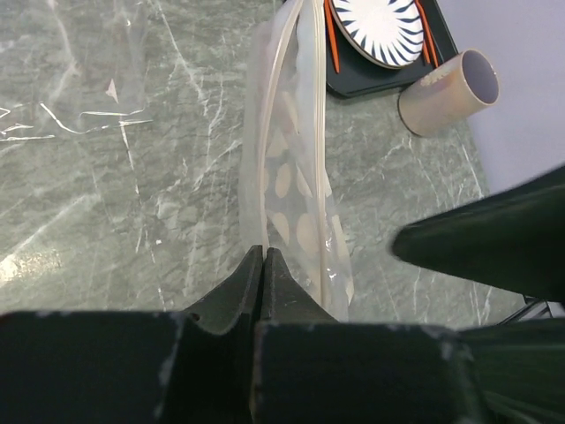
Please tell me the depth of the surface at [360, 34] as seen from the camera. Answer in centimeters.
Measured from the camera, the surface at [360, 34] is 53.7 cm away.

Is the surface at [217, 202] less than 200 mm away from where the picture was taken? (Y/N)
N

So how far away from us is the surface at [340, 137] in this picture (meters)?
The distance from the camera to the surface at [340, 137] is 0.486 m.

